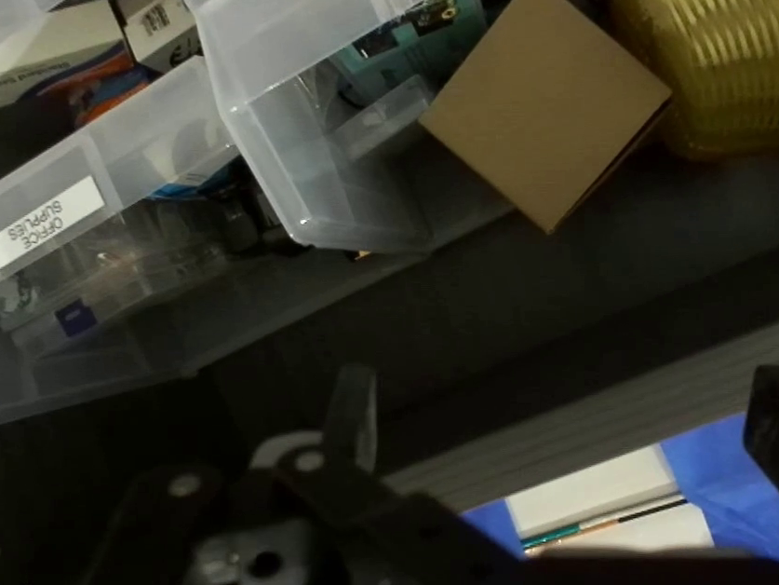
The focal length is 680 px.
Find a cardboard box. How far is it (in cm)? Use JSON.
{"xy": [549, 104], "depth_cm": 37.4}
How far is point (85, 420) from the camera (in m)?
0.545
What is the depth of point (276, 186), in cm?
33.0
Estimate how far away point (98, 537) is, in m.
0.506
